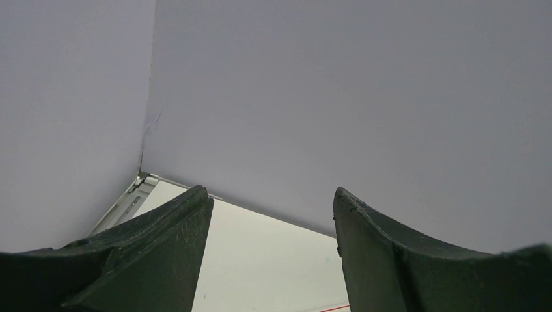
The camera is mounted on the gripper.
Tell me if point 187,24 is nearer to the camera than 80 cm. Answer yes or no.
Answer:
yes
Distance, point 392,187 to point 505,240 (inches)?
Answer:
12.7 in
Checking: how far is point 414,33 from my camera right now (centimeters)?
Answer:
45.7 cm
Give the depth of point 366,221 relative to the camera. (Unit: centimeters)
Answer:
9.3 cm
